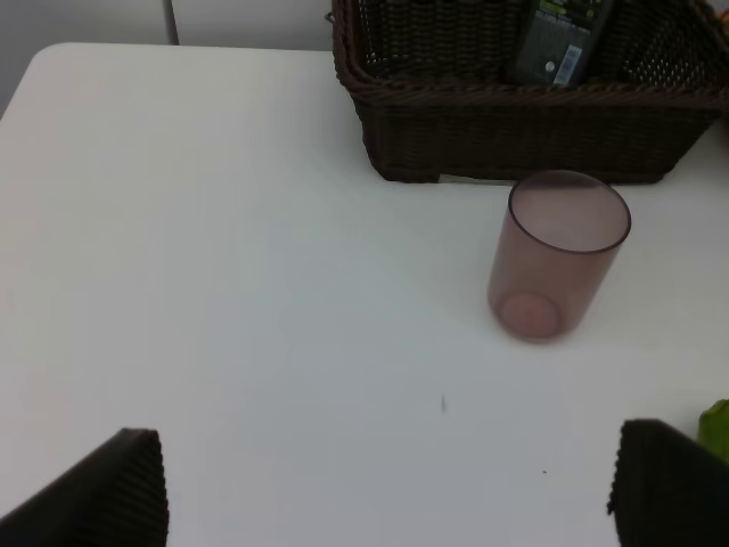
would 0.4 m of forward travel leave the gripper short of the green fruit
No
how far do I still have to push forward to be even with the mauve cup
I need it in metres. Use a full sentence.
Along the tool axis, the mauve cup sits beyond the tool tip by 0.299 m.
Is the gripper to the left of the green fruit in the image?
Yes
